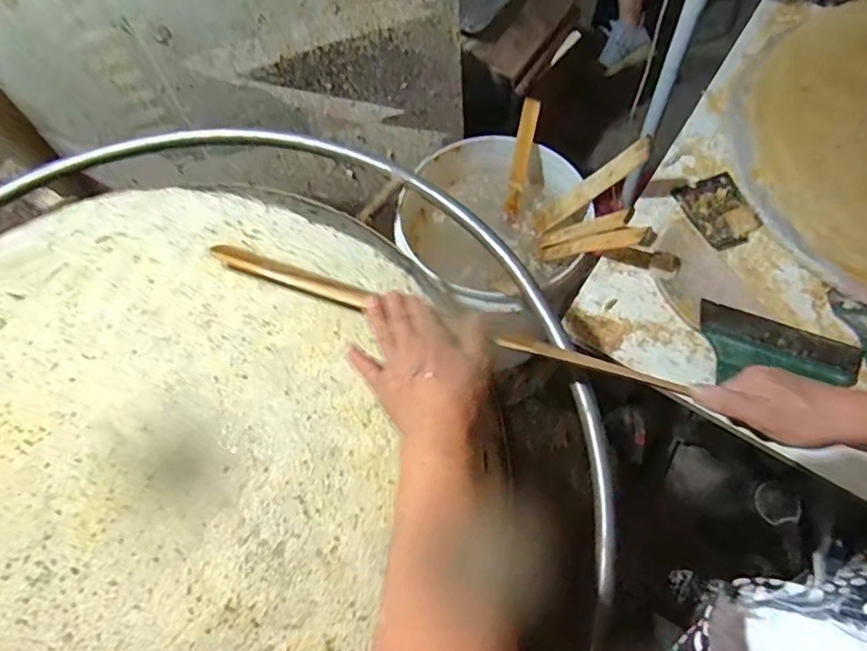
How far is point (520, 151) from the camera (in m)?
0.847
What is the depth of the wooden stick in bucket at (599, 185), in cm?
79.5
